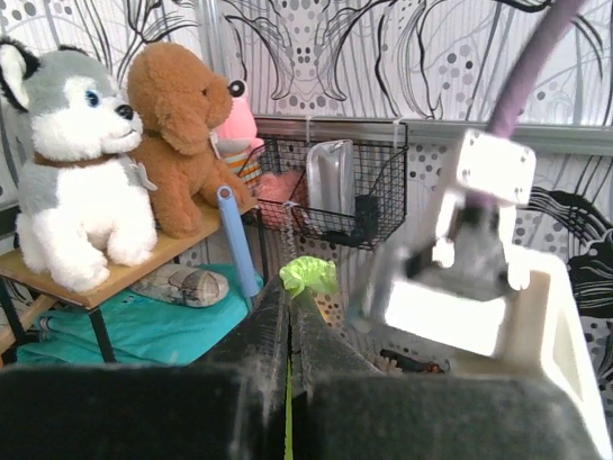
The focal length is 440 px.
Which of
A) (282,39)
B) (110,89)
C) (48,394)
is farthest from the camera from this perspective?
(282,39)

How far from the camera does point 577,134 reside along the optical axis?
22.03 inches

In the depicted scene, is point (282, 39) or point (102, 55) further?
point (282, 39)

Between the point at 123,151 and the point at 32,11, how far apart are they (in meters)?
0.276

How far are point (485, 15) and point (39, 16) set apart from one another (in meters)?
0.575

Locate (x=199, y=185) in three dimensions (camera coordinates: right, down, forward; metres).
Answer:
(-0.142, -0.059, 0.579)

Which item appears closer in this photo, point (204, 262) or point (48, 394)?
point (48, 394)

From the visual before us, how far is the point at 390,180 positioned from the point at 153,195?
0.374 m

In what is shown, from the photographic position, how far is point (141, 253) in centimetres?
48.3

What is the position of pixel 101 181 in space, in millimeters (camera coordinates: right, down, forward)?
(-213, -50, 449)

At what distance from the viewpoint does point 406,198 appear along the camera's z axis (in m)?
0.719

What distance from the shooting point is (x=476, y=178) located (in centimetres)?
19.2

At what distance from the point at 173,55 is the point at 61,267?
0.267m

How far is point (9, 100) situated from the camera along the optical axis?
386 millimetres

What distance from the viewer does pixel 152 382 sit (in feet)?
0.110

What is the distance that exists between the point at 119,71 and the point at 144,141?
22.8 cm

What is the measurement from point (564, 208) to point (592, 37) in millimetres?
217

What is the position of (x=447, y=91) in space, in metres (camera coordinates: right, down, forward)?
(0.200, -0.196, 0.632)

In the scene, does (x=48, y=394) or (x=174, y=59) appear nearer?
(x=48, y=394)

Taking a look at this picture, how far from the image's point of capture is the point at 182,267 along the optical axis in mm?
628

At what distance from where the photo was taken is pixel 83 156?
16.84 inches

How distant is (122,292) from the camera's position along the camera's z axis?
2.055 feet

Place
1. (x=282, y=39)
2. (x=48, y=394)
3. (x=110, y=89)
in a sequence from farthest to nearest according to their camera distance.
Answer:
1. (x=282, y=39)
2. (x=110, y=89)
3. (x=48, y=394)
